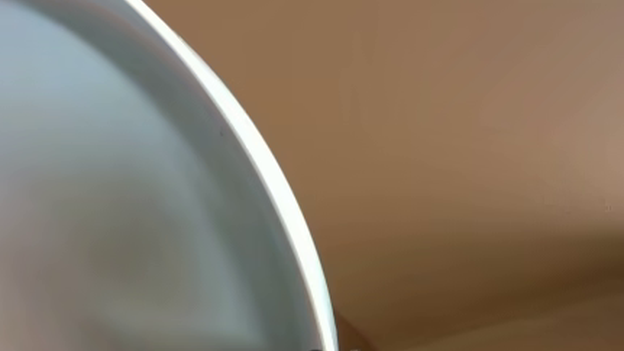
Prompt: What distance separates the spot at (41, 205) from the camera, in centimetres? A rough figure will do. Number only.
Response: 12

Prompt: What distance separates the spot at (497, 16) from the camera, in centimetres? A rough figure will do. Number only.
Response: 45

Prompt: What distance separates the spot at (587, 244) from the camera, in centimetres? A rough figure will do. Number only.
Response: 68

Prompt: What distance separates the spot at (574, 255) from the camera, in centimetres? A rough figure will do. Number only.
Response: 70

Prompt: What distance separates the spot at (115, 238) from the camera, in centimetres? A rough figure will do. Number only.
Response: 12

Prompt: What distance separates the spot at (129, 282) from the camera, in centimetres? A rough figure will do. Number only.
Response: 12

Prompt: What is the true 3D distance from the spot at (574, 255) to the spot at (375, 228), in centimetres? A rough figure will do. Number only.
Response: 32

